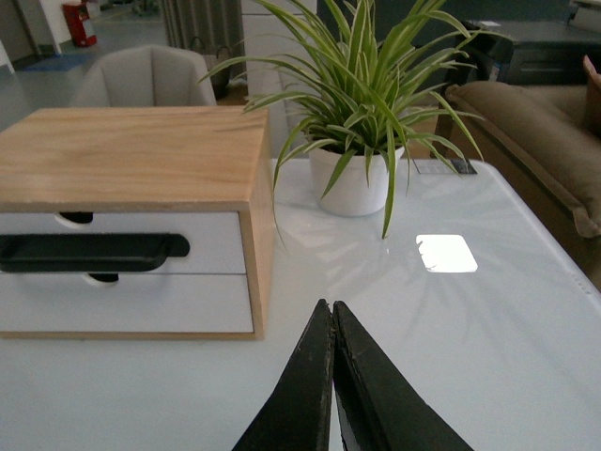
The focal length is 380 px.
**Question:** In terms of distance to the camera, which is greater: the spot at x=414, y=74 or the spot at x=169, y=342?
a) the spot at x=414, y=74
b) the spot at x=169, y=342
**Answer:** a

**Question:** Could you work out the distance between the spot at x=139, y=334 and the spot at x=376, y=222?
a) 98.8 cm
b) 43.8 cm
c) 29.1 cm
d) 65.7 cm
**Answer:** b

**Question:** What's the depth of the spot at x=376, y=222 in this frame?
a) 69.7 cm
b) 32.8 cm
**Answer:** a

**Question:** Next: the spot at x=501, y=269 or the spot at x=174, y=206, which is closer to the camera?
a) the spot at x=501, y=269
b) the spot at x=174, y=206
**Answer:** b

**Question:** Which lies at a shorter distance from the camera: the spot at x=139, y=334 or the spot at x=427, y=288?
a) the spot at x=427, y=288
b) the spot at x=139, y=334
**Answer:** b

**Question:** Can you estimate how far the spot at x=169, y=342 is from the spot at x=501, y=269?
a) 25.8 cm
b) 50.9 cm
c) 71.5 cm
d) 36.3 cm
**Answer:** b

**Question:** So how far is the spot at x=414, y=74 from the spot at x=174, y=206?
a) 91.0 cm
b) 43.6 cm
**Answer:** b

